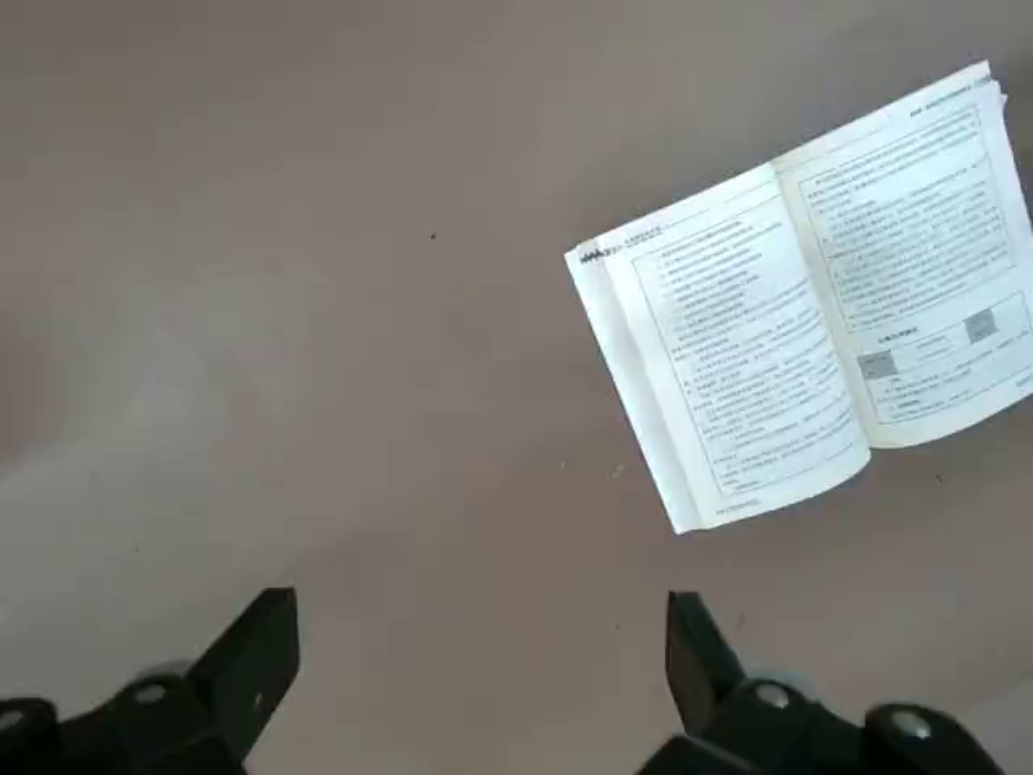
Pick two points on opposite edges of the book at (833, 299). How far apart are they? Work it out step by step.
Physical size ≈ 23.9 cm
Opposite edges: (771, 161), (898, 445)
Size in pixels = √((898 - 771)² + (445 - 161)²) = 311 px
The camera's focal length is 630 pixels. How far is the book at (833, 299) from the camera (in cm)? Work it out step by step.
Depth = focal length × physical size / size in pixels = 630 × 23.9 / 311 = 48.4 cm
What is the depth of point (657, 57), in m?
0.436
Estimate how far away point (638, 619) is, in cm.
51.1
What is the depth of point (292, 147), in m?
0.424
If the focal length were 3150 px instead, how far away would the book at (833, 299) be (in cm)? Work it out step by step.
Depth = focal length × physical size / size in pixels = 3150 × 23.9 / 311 = 242.1 cm
